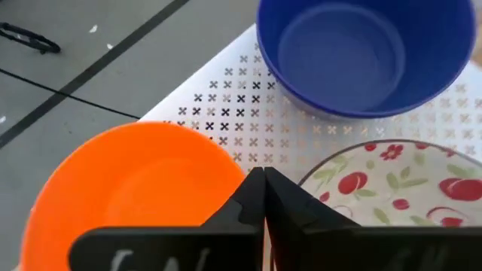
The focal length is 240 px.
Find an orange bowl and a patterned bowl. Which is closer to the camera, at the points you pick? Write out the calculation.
Orange bowl: at (149, 175), depth ≈ 16.9 cm
Patterned bowl: at (399, 183), depth ≈ 13.8 cm
Depths: 13.8 < 16.9
Answer: patterned bowl
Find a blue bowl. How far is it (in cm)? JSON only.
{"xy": [364, 56], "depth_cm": 18.0}
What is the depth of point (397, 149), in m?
0.119
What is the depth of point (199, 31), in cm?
127.7
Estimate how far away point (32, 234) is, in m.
0.130
